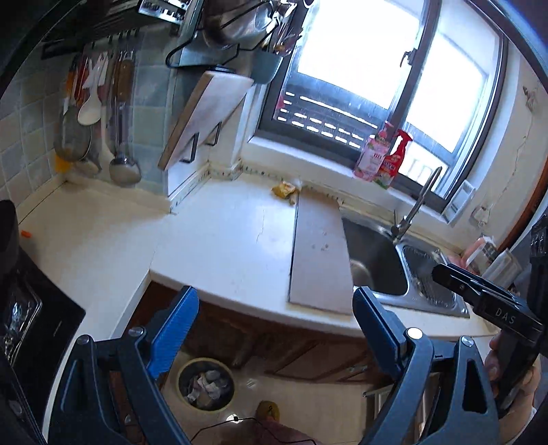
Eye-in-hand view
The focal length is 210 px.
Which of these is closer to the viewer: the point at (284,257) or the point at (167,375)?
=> the point at (284,257)
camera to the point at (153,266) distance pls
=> 393 mm
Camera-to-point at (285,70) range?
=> 679 mm
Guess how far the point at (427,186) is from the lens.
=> 521 mm
